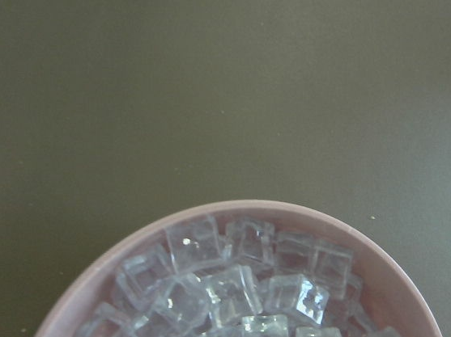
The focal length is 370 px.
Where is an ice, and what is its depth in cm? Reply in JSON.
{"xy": [265, 333], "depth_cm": 16.7}
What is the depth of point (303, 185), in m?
0.280
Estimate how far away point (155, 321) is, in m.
0.193
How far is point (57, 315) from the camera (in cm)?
15.4
